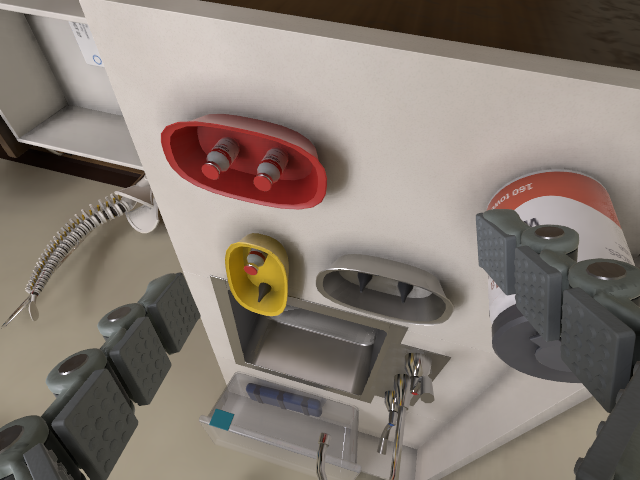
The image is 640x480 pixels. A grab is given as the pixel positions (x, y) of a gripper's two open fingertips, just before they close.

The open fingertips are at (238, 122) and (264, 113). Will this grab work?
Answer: No

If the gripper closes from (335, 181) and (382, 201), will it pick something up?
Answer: No

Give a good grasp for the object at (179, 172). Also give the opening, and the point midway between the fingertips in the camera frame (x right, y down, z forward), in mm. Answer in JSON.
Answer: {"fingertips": [[240, 92], [246, 139]], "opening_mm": 55, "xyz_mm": [-82, -131, 396]}

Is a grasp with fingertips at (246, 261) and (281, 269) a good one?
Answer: No

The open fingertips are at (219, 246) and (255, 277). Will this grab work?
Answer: Yes

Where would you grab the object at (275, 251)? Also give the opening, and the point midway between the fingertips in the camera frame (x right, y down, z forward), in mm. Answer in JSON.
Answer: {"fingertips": [[221, 261], [254, 268]], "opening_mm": 59, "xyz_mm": [-135, 41, 612]}

